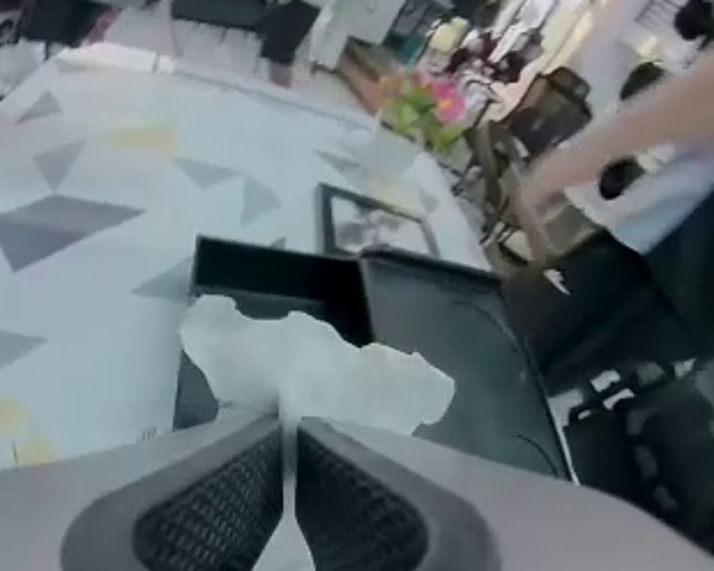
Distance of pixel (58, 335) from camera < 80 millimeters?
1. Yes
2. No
2
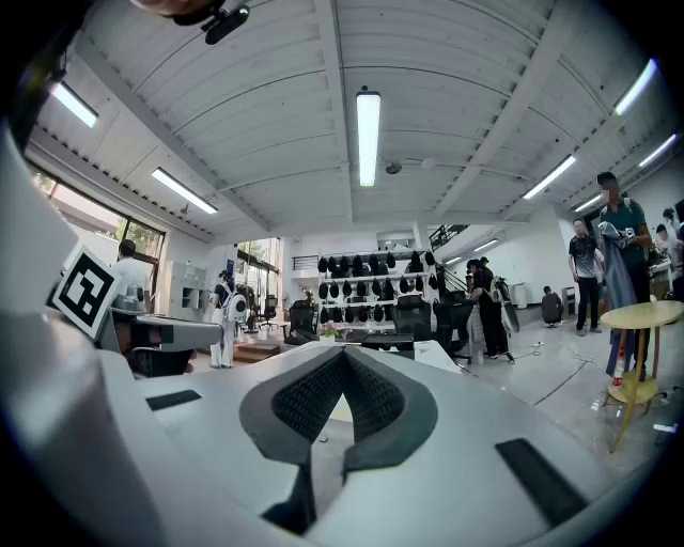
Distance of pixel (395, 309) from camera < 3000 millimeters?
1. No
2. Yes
2
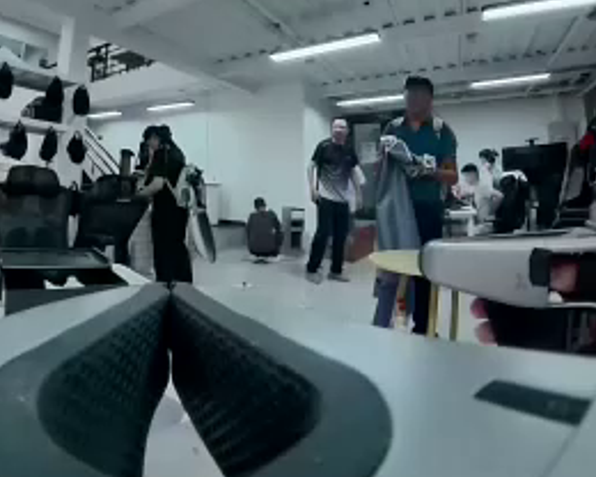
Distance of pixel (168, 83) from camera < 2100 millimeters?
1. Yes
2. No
2
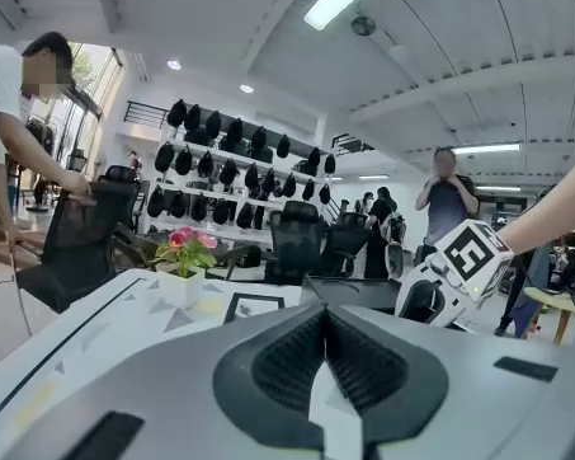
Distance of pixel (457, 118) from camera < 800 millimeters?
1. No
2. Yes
1
